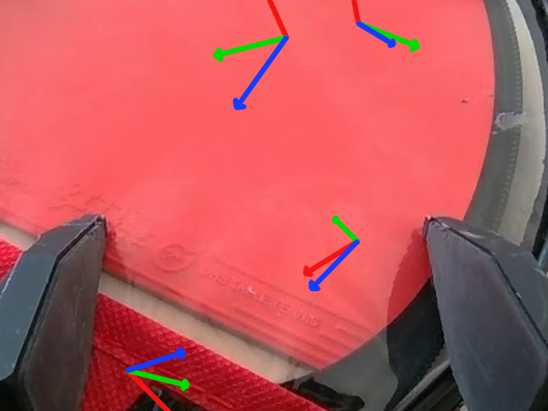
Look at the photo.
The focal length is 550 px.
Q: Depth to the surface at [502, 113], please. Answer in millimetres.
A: Looks like 155 mm.
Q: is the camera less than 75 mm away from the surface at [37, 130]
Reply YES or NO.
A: NO.
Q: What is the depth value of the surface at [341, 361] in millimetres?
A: The camera is 125 mm from the surface at [341, 361].
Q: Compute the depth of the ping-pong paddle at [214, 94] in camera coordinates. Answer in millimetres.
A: 146 mm from the camera.
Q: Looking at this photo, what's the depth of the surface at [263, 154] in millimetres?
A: That's 142 mm.
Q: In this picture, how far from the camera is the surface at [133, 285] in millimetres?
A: The depth is 125 mm.
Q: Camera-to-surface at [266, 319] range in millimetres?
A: 126 mm from the camera.
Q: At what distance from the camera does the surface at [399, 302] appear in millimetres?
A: It's roughly 132 mm from the lens.
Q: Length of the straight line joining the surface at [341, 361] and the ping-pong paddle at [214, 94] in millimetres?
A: ~75 mm
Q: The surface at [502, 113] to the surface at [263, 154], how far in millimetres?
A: I get 67 mm.
